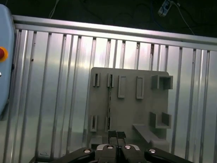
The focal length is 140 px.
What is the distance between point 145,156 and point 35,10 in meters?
1.444

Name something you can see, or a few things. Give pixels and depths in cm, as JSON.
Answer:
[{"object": "red button", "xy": [0, 53], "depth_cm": 31.1}, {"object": "grey fixture plate", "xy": [136, 112], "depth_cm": 36.3}]

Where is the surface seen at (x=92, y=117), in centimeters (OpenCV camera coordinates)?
(-3.9, 8.6, 34.1)

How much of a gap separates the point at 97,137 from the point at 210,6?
5.174 ft

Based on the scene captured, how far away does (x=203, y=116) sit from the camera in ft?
1.246

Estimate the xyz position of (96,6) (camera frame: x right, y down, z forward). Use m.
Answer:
(-0.102, -0.660, 1.224)

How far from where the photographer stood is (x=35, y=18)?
36.7 cm

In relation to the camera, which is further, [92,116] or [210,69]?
[210,69]

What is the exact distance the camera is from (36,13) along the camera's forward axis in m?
1.200

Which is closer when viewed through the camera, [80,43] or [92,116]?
[92,116]

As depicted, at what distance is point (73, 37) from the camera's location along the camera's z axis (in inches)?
14.71

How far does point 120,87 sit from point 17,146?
12.00 inches

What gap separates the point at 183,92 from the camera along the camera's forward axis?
38.0cm

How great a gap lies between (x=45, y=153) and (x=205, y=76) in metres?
0.477

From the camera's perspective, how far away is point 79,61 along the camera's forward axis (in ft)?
1.217

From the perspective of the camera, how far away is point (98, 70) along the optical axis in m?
0.365

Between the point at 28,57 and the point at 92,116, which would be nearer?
the point at 92,116

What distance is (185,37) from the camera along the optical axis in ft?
1.261
